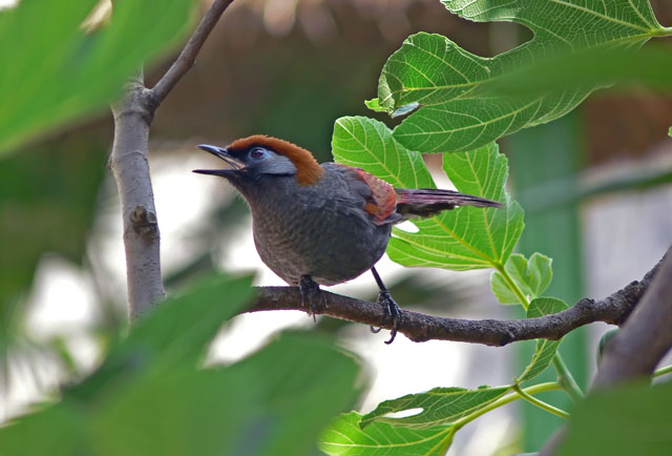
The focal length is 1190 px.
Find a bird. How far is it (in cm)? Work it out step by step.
Location: (323, 214)
Edges: (193, 170), (500, 206)
Apparent size = sqrt((500 - 193)^2 + (206 - 170)^2) = 309 px
Real size ≈ 23.7 cm
Distance = focal length * real size / apparent size = 1190 * 23.7 / 309 = 91.3 cm
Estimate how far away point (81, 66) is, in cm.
40.4
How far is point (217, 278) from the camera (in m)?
0.420
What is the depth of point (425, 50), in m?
0.627
